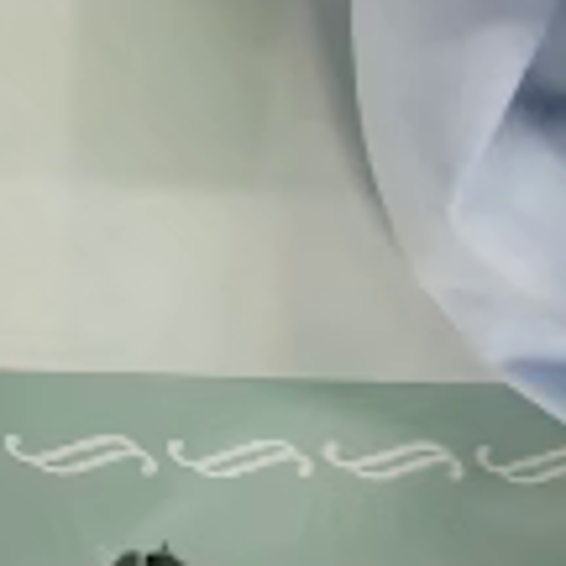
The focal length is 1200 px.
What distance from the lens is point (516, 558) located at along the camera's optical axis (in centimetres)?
30.7

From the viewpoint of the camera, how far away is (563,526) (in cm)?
30.8

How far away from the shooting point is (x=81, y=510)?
27.5 centimetres

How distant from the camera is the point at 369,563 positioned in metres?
0.298

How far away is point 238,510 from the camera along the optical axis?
0.285 meters

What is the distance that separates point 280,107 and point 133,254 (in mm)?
45

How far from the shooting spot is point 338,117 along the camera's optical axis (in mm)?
268

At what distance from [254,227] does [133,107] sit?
0.124 ft

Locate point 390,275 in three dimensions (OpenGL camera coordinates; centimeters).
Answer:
(2.4, 0.2, -28.0)

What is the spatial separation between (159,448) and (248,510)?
0.028 meters

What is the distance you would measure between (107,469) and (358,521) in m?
0.064

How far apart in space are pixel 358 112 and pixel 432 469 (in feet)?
0.291

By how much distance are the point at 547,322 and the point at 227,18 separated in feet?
0.342

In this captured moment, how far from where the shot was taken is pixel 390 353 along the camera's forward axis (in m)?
0.285

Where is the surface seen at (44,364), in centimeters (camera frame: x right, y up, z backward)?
(-5.3, -1.8, -26.4)

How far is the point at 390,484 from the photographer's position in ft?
0.963

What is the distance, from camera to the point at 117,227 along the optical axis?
260 mm

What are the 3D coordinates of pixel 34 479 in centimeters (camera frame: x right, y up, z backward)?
(-5.7, -4.5, -27.0)
